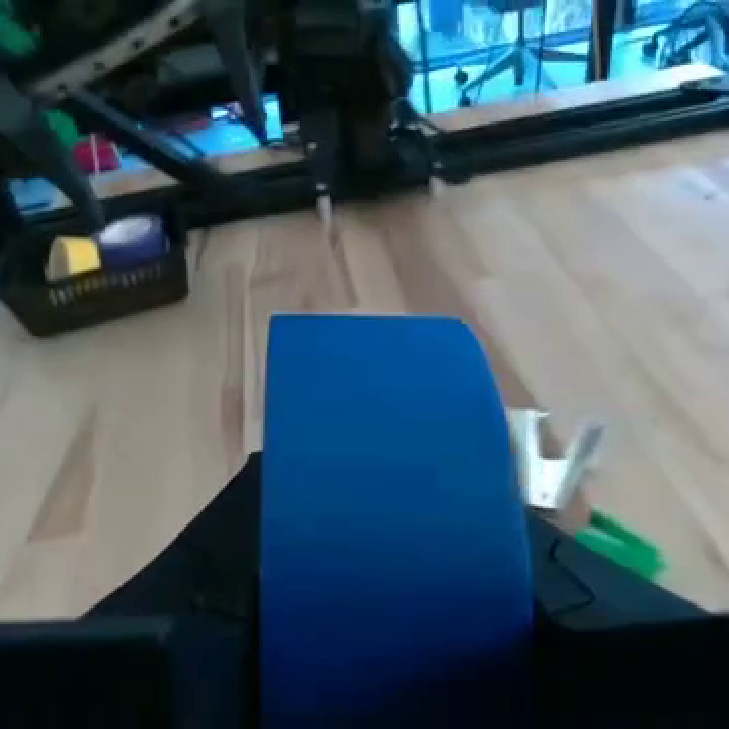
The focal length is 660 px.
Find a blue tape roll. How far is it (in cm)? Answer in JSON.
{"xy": [132, 235], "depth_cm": 53.8}
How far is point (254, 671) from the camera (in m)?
0.06
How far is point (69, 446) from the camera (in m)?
0.43
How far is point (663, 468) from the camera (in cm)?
33.4
